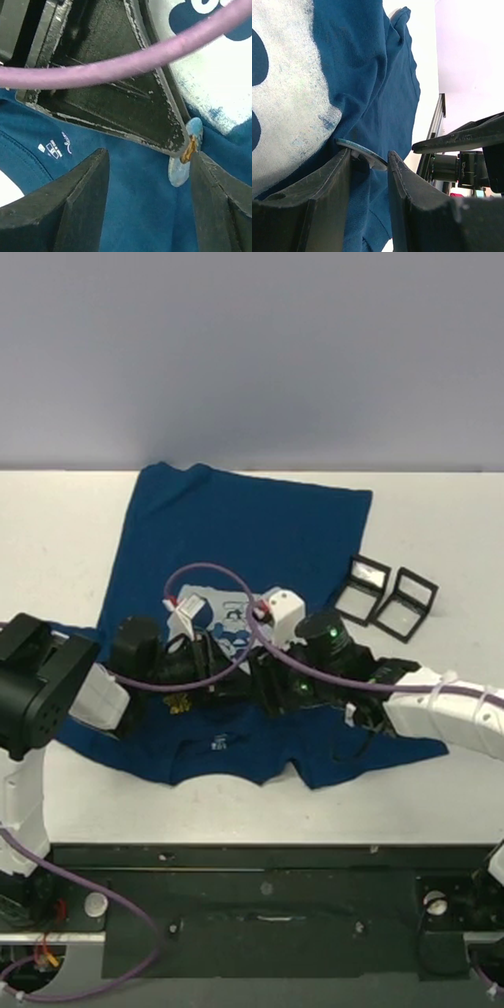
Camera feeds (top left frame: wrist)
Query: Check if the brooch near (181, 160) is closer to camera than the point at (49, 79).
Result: No
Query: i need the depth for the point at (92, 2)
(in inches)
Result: 5.3 inches
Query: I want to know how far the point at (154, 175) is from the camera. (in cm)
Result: 20.5 centimetres
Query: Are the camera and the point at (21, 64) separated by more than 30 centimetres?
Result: No
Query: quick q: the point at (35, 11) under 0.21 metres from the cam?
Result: Yes
